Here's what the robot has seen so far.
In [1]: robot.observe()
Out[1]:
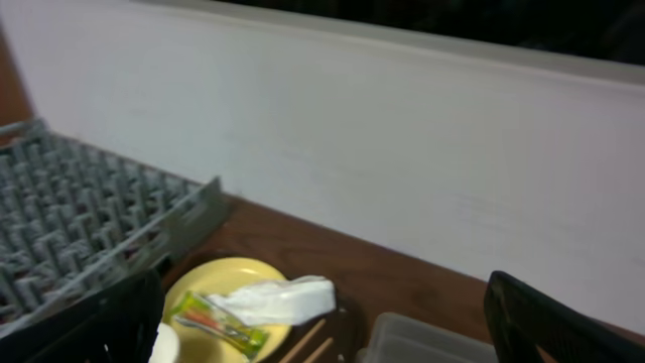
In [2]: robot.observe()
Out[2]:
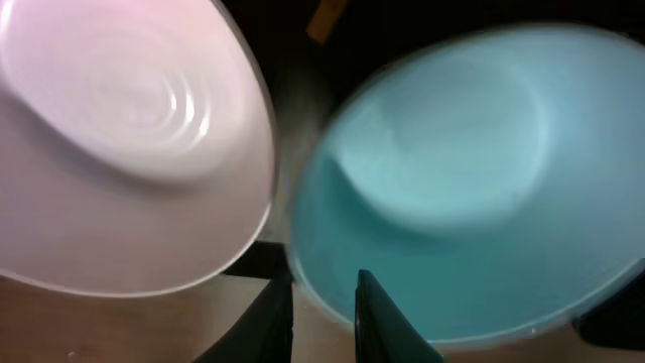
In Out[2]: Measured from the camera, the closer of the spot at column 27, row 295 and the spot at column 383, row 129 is the spot at column 383, row 129.
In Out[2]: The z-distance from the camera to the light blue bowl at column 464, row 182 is 138 millimeters.
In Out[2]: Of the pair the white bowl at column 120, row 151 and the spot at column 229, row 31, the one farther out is the white bowl at column 120, row 151.
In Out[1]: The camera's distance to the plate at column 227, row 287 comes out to 513 millimeters.
